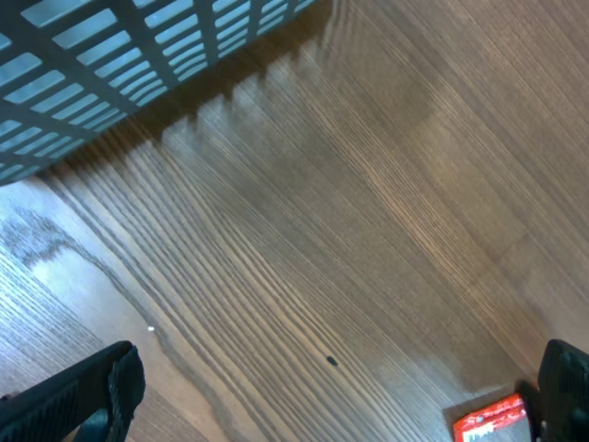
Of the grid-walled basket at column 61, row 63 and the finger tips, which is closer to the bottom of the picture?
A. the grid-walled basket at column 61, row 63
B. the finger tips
B. the finger tips
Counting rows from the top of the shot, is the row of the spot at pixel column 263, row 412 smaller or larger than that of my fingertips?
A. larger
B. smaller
A. larger
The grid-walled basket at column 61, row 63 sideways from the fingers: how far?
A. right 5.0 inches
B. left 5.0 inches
B. left 5.0 inches
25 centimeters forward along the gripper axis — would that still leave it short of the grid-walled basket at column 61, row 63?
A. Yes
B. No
B. No
